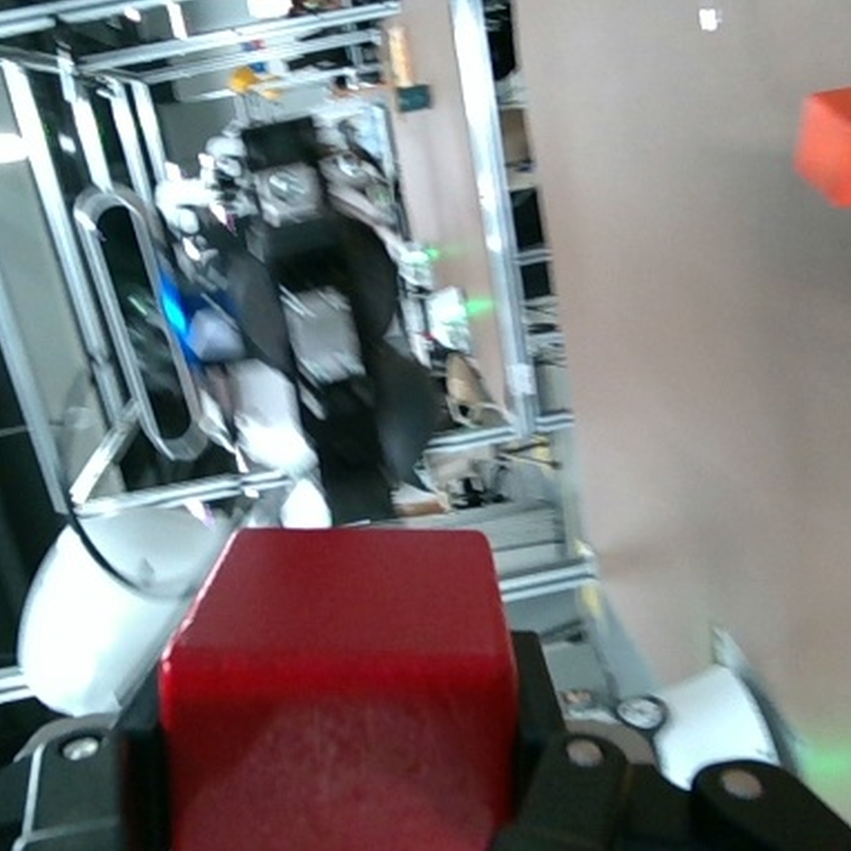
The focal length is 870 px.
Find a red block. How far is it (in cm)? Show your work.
Location: (339, 669)
Edges: (163, 709), (515, 709)
Apparent size = 515 − 163 = 352 px
Real size ≈ 5.1 cm
Depth = focal length × real size ÷ apparent size = 870 × 5.1 ÷ 352 = 12.6 cm
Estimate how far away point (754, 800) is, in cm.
10.3
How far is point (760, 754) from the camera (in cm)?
85.3
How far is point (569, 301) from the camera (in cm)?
139.0
